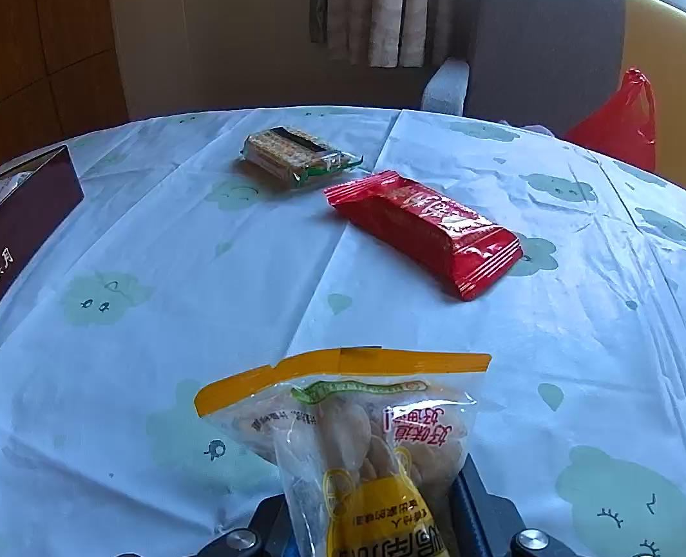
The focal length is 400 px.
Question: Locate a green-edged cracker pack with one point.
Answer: (290, 158)

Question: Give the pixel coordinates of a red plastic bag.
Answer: (619, 122)

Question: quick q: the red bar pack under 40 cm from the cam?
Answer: Yes

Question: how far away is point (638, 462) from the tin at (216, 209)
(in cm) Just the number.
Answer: Not in view

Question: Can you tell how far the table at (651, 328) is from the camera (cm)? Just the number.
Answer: 16.3

